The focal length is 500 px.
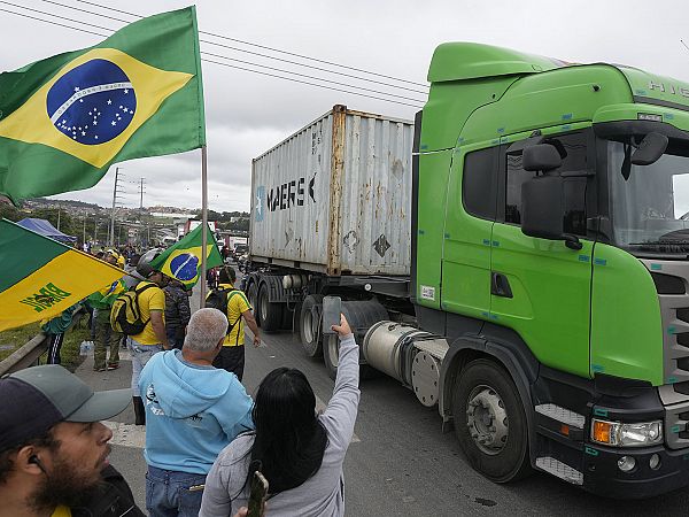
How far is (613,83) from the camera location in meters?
3.25

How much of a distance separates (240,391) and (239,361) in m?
2.99

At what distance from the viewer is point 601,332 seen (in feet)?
10.3

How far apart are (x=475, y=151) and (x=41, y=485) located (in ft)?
12.6

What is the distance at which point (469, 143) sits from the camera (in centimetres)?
434

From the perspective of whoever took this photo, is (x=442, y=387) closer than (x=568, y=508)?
No

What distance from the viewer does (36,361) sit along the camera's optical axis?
261 inches

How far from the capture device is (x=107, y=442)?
55.3 inches

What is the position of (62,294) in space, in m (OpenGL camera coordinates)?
(-1.65, -0.21, -2.87)

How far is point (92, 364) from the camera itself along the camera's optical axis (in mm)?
7550

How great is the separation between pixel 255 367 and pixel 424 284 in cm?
383

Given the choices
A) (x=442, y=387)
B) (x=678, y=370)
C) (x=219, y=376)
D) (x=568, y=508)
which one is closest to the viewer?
(x=219, y=376)

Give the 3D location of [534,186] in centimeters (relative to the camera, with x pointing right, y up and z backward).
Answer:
(123, 47, -327)

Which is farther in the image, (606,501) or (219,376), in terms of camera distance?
(606,501)

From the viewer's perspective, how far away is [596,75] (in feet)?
11.1

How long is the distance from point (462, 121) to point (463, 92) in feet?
0.91

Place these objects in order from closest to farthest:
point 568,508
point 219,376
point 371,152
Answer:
point 219,376, point 568,508, point 371,152

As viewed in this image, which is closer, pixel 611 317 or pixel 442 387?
pixel 611 317

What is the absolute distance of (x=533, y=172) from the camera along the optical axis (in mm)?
3657

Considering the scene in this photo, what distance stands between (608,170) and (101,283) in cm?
317

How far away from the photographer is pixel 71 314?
6.84m

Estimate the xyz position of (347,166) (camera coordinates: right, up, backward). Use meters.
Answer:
(0.04, 1.28, -6.88)

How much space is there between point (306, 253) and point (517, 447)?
494 cm
